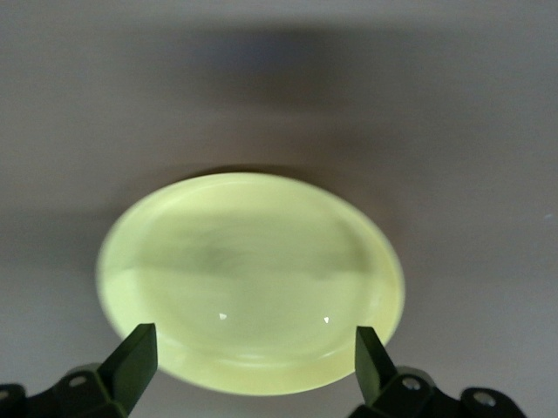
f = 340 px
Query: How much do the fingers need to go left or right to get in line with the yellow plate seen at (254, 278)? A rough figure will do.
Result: Left by 6mm.
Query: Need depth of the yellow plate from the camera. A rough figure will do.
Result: Approximately 222mm.
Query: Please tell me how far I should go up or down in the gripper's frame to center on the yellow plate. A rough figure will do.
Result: Up by 8mm.
